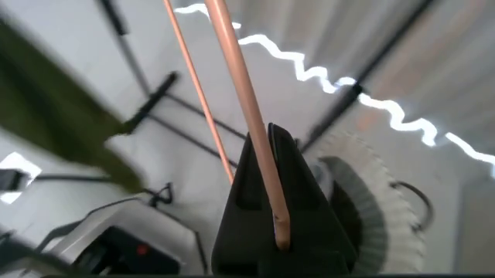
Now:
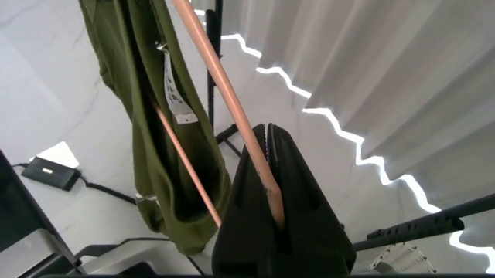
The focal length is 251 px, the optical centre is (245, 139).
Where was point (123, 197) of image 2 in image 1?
[79, 178]
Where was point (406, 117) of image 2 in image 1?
[331, 19]
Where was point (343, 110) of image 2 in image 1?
[275, 32]
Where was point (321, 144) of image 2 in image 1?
[262, 71]
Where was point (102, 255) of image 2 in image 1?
[70, 232]
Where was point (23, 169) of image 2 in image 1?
out of view
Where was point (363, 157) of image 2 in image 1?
[304, 70]
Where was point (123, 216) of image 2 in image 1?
[85, 195]
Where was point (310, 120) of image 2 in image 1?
[247, 50]
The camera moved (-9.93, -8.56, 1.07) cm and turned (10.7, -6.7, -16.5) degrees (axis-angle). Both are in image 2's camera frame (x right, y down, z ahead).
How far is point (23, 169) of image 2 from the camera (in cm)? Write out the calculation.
Same point in image 1: out of view, so can't triangulate
Estimated depth ≈ 114.4 cm
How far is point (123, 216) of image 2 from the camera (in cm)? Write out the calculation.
Same point in image 1: (85, 195)
Lens distortion: small
With the camera's turn undone = (85, 195) rotated by (-10.7, 6.7, 16.5) degrees = (102, 197)
Disparity in x = 102 - 123 = -21 px
Pixels from centre = 102 - 245 = -143 px
Depth = (focal length * move right - pixels from centre * move ahead) / disparity = (251 * (-9.93) - (-143) * 1.07) / (-21) = (-2492.43 - (-153.01)) / (-21) = -2339.42 / (-21) = 111.4 cm
